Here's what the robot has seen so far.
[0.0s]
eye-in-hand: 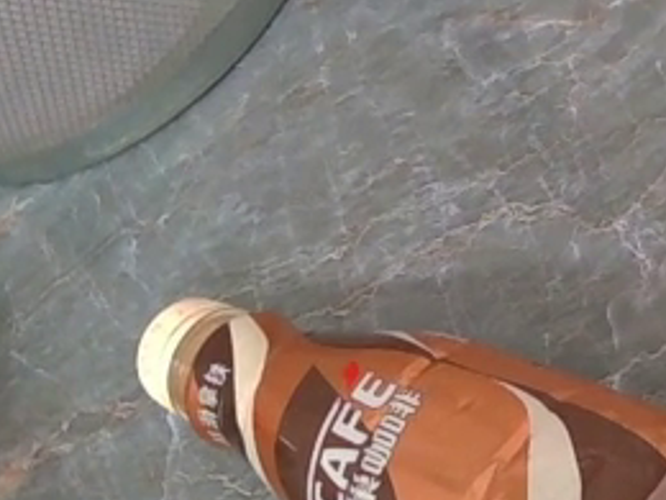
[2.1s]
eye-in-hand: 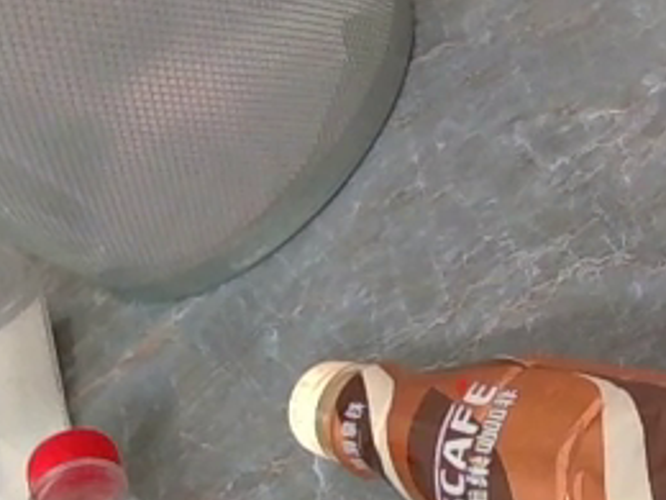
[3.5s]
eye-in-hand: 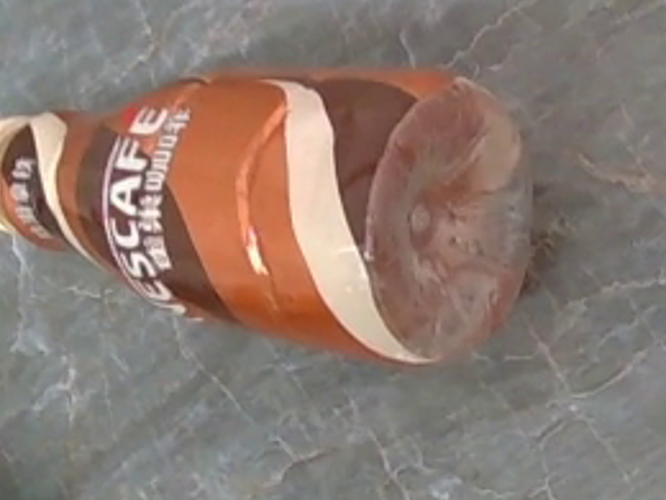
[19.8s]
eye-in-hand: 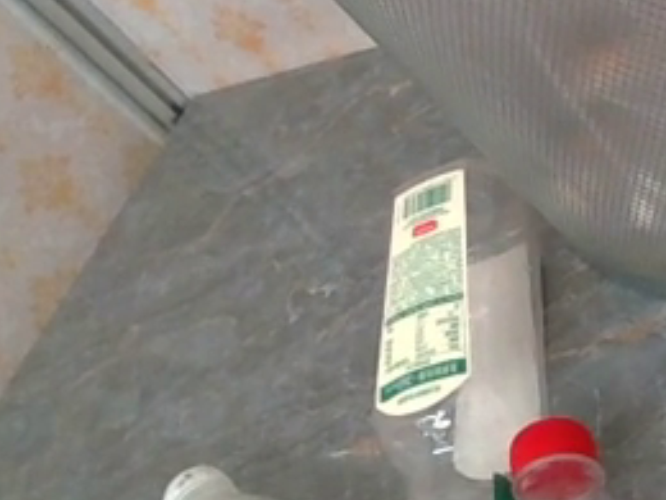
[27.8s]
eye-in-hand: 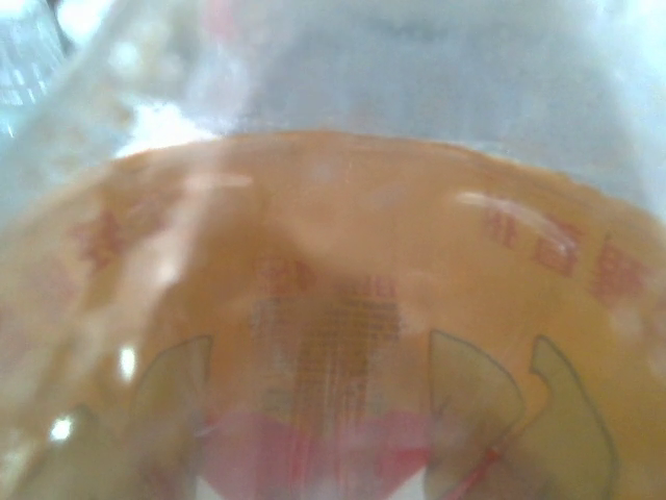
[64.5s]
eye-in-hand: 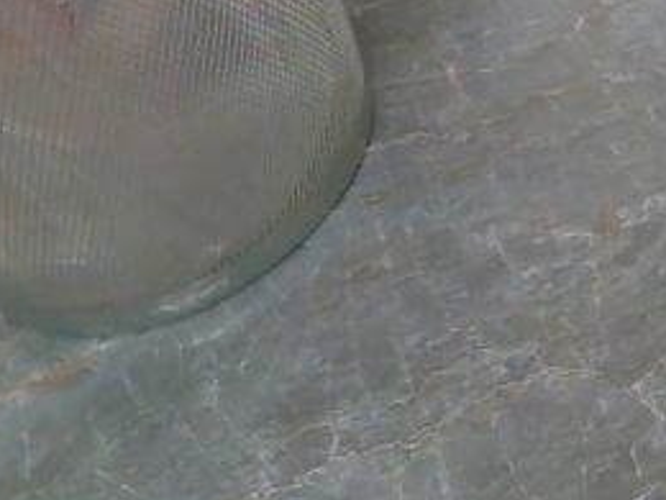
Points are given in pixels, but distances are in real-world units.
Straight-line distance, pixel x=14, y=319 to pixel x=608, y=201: 10 in.
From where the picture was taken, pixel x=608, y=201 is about 16 in away.
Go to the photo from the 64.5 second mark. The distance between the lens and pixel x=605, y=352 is 14 in.
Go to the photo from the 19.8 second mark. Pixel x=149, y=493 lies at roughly 22 in from the camera.
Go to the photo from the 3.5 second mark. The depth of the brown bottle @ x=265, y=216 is 7 in.
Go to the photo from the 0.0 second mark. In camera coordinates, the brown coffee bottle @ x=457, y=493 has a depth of 7 in.
